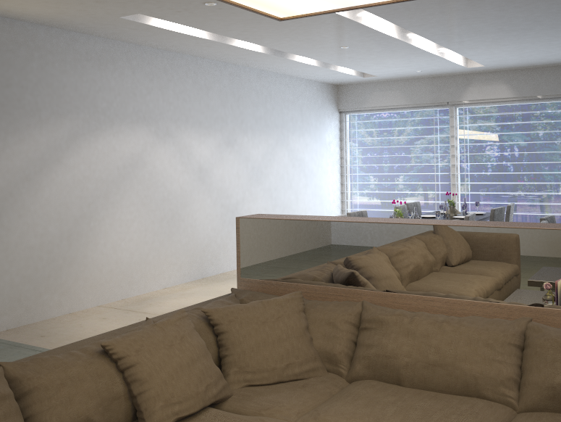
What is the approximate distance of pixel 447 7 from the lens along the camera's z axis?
5019mm

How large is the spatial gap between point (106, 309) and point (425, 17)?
3808 millimetres

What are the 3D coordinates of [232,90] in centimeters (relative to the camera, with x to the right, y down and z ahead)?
(-59, -147, 769)

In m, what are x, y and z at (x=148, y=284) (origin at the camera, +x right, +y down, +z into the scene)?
(-1.34, 0.74, 6.56)

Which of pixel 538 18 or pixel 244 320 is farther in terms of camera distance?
pixel 538 18

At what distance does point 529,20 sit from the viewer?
5.58 metres

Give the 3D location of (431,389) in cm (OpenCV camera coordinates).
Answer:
(58, 68, 255)

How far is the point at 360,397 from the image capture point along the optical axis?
8.19 feet

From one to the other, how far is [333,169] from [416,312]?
740 centimetres

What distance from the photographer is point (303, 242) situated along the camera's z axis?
3.22 meters

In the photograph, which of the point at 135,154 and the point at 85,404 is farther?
the point at 135,154

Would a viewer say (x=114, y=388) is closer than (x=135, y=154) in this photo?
Yes

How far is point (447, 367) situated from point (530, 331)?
1.12 ft

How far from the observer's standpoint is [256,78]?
320 inches

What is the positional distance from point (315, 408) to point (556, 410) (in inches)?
33.3

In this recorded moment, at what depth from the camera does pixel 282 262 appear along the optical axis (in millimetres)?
3293

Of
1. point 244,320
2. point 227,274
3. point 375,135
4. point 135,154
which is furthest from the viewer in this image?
point 375,135

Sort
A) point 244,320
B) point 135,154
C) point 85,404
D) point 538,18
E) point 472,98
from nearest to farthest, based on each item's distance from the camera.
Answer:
point 85,404, point 244,320, point 538,18, point 135,154, point 472,98

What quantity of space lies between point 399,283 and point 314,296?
454mm

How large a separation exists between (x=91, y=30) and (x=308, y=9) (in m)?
3.65

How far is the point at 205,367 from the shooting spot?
2.45 meters

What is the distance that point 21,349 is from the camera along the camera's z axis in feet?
15.2

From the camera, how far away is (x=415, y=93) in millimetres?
9485
